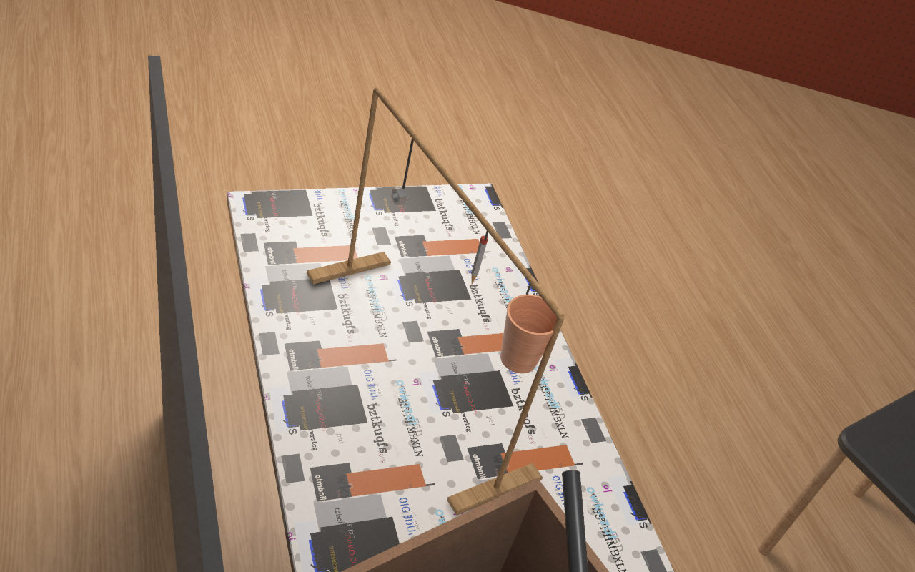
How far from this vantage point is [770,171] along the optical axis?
3596 millimetres

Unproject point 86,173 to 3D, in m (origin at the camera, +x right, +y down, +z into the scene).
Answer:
(-1.123, -0.341, 2.863)

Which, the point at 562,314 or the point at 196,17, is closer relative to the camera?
the point at 562,314

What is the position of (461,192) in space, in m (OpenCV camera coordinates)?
(0.006, -0.133, 1.343)

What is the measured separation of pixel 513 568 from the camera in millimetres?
1331

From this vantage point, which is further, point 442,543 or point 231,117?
point 231,117

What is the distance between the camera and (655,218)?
324.4 cm

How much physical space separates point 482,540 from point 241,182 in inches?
77.97

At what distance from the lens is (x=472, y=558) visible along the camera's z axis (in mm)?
1265

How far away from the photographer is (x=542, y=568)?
1.265m

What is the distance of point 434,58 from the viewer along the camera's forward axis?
3718 millimetres

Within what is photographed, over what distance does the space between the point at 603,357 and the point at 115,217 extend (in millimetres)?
1474

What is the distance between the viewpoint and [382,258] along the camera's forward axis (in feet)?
5.871

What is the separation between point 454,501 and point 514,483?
0.342 ft

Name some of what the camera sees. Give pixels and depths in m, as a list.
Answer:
- cup [522,342]: 1.229 m
- nut [399,196]: 1.488 m

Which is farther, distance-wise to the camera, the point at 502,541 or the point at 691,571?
the point at 691,571

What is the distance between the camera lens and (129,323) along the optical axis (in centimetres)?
247.9

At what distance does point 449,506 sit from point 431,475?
0.195ft
